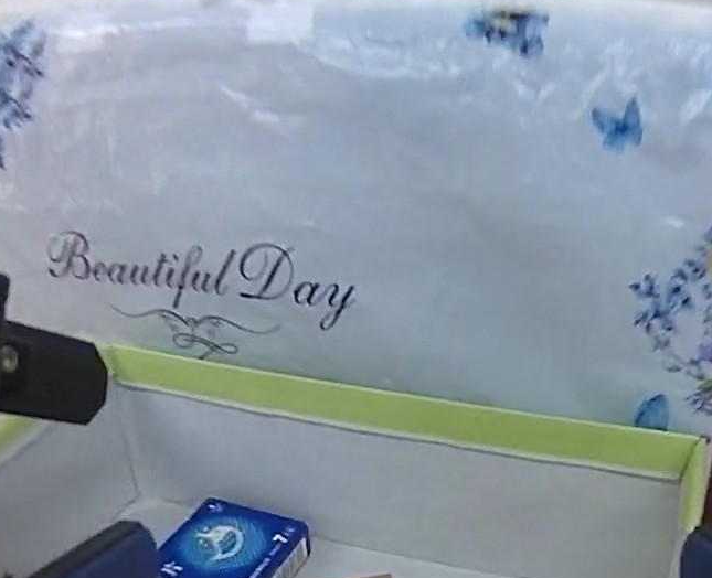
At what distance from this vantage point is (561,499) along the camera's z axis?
32.6 centimetres

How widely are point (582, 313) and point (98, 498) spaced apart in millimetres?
247

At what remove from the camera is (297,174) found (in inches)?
13.52

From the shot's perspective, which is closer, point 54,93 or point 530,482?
point 530,482

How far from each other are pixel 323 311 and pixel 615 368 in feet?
0.414

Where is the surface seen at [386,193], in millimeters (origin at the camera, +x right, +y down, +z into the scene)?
(12, -39, 331)

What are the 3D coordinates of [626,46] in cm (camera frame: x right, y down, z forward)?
(9.7, -8.9, 28.0)

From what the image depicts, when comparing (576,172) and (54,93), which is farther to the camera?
(54,93)

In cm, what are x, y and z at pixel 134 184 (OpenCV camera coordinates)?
(-10.5, -5.0, 37.8)

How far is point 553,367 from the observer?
326 millimetres

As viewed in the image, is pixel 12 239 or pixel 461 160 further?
pixel 12 239

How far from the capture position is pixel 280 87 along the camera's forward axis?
1.098 feet

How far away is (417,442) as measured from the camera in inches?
13.47

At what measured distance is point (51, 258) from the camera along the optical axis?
1.355 feet

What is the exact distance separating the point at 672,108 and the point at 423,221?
0.108 metres

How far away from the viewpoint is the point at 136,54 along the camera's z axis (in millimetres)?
357

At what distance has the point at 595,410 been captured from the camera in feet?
1.066

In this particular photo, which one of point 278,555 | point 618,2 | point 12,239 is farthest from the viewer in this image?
point 12,239

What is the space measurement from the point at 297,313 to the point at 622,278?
141 millimetres

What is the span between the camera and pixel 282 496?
1.253 ft

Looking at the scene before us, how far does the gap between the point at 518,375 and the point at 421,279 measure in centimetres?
5.6

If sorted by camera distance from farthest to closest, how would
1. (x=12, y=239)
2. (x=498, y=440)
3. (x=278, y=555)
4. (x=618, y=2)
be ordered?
(x=12, y=239) > (x=278, y=555) > (x=498, y=440) > (x=618, y=2)

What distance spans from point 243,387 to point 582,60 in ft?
0.668
